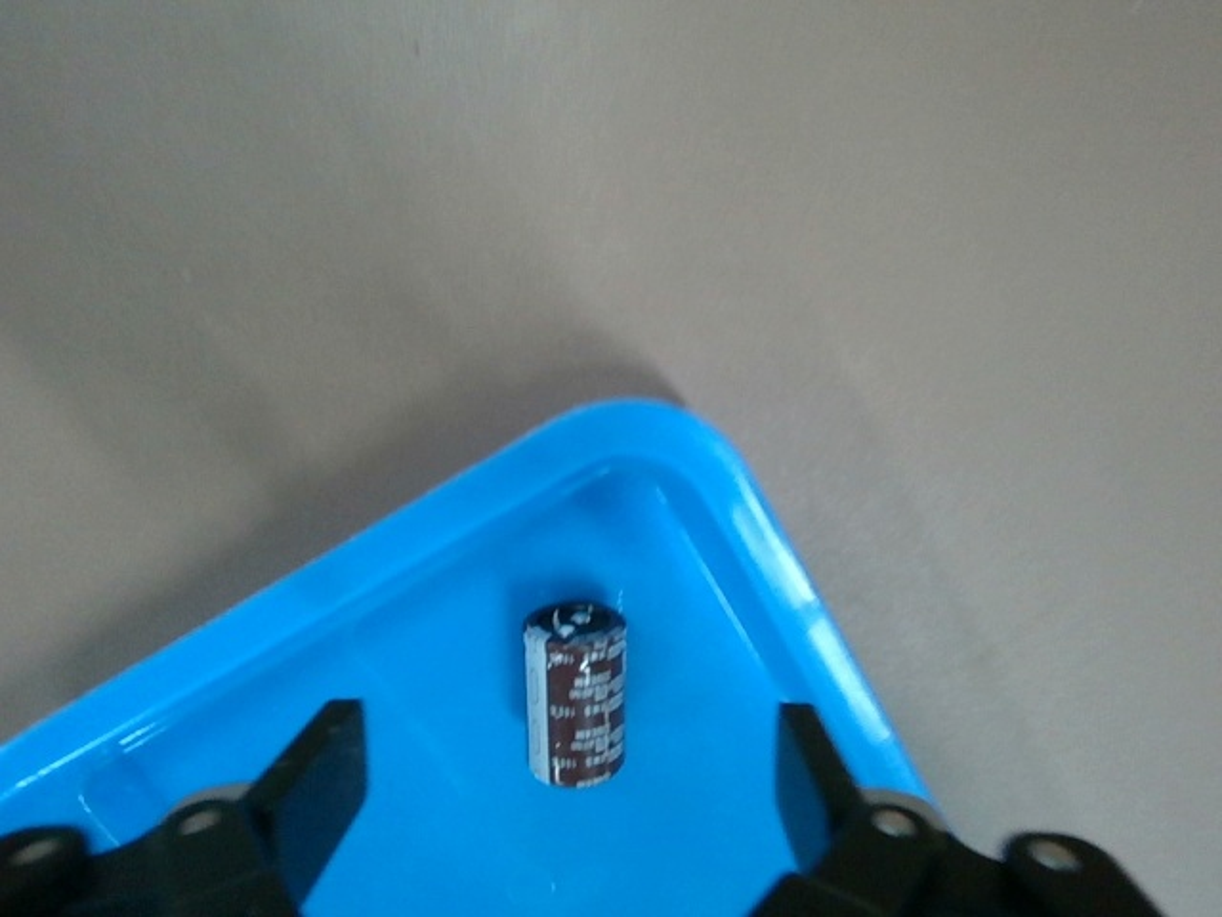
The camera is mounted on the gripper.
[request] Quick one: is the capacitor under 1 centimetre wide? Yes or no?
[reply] No
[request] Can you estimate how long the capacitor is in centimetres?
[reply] 5.1 centimetres
